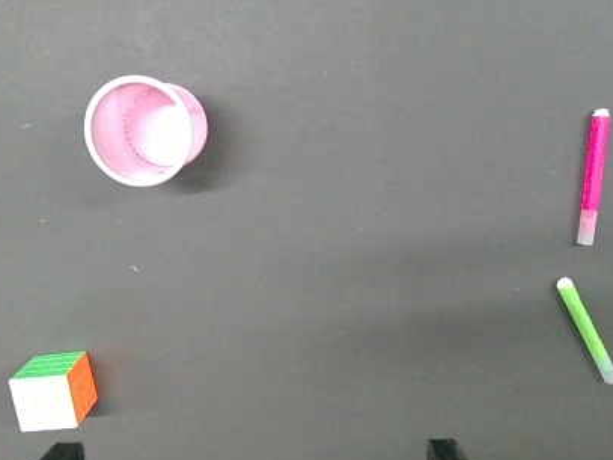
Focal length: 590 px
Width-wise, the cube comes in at 8.5 cm.
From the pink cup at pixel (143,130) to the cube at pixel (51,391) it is 28.0 cm.
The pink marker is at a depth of 56.8 cm.
